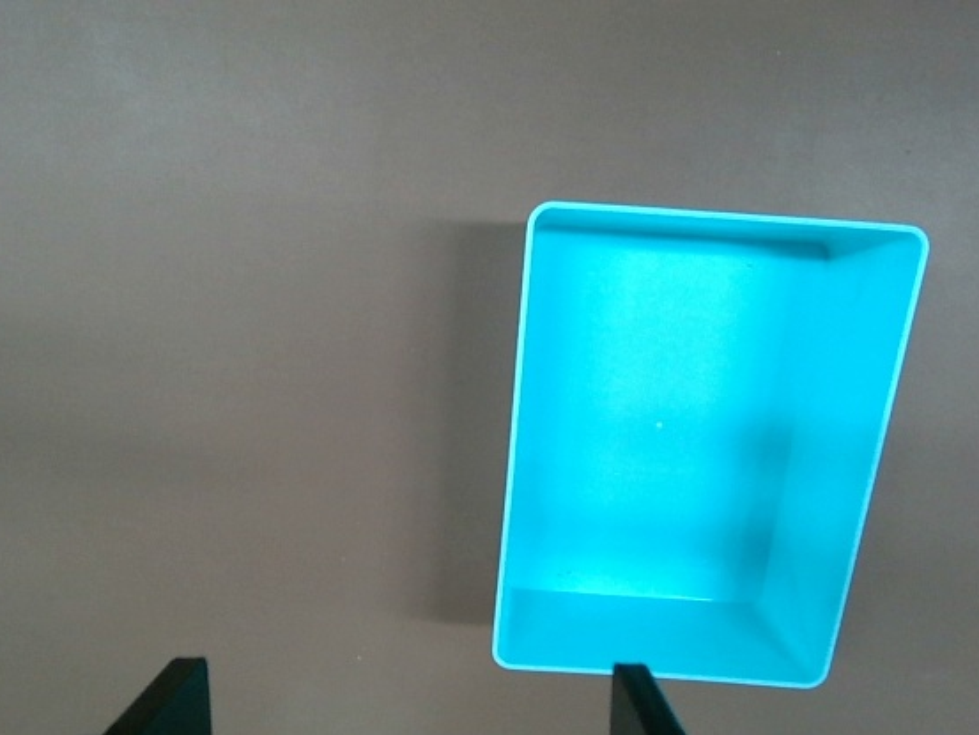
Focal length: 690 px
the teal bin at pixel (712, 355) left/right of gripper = right
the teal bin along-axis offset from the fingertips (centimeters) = 37.1
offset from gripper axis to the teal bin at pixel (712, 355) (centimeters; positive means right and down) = 20.6, -7.3
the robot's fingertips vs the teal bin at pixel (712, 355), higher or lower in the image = lower
